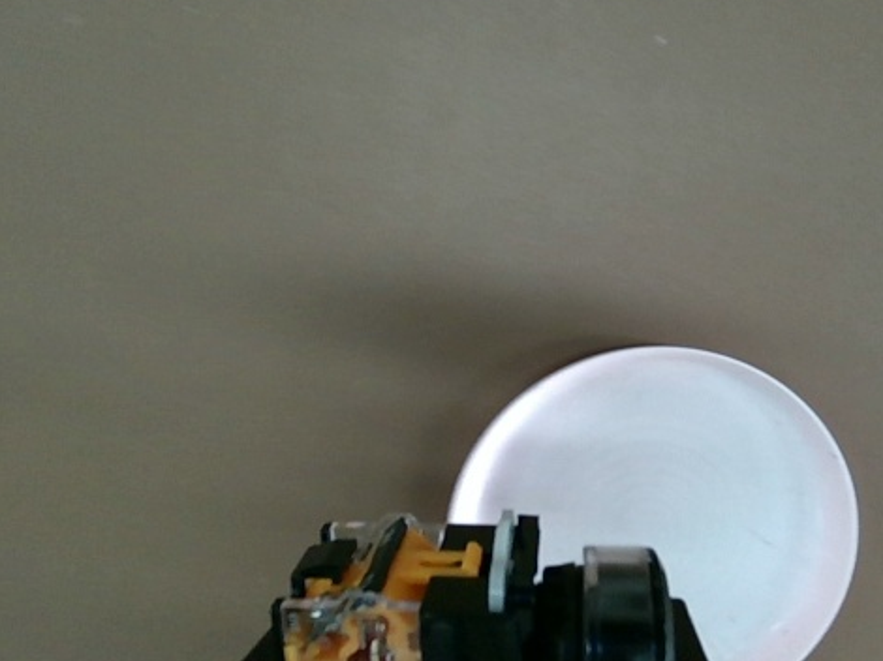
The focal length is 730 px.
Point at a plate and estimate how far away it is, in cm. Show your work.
Position in the image: (677, 451)
Opposite edges: (520, 396), (848, 584)
Apparent span = sqrt((848 - 520)^2 + (584 - 396)^2) = 378 px
Physical span: about 17.8 cm
Depth = focal length * physical span / apparent span = 730 * 17.8 / 378 = 34.4 cm
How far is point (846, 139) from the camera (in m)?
0.311
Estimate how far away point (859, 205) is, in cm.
31.7
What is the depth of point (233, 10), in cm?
29.5
